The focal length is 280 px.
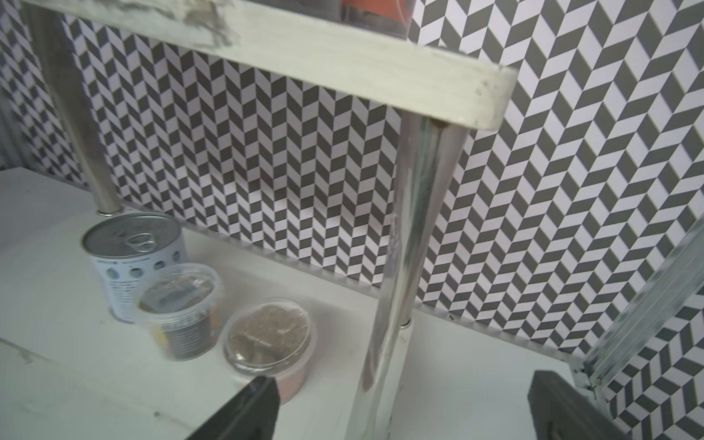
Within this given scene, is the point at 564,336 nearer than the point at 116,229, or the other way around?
the point at 116,229

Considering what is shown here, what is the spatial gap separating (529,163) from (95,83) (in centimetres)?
67.4

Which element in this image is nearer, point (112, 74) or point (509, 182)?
point (509, 182)

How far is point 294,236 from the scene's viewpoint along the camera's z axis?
497mm

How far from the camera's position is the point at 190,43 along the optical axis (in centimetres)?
8.8

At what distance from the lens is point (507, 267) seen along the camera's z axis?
391 mm

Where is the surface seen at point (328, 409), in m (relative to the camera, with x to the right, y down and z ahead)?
(-0.020, 0.167, 0.265)

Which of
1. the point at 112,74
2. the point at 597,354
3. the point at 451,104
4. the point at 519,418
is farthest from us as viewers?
the point at 112,74

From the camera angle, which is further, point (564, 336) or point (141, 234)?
point (564, 336)

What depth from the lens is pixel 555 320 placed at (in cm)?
39.8

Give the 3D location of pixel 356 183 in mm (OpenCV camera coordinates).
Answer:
(11, -51, 416)

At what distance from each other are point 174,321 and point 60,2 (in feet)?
0.73

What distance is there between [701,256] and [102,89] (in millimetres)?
889

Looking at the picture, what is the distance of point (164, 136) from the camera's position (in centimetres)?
50.6

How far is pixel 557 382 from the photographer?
2.86 inches

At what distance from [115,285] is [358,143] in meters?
0.30

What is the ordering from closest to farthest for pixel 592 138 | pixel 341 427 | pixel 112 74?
pixel 341 427 < pixel 592 138 < pixel 112 74

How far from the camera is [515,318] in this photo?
41.8cm

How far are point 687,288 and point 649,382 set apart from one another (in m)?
0.13

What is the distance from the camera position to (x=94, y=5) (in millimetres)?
95

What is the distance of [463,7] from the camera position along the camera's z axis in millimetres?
303

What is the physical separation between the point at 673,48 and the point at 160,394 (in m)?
0.58

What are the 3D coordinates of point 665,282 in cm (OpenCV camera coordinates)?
(41.7, 7.7, 31.8)
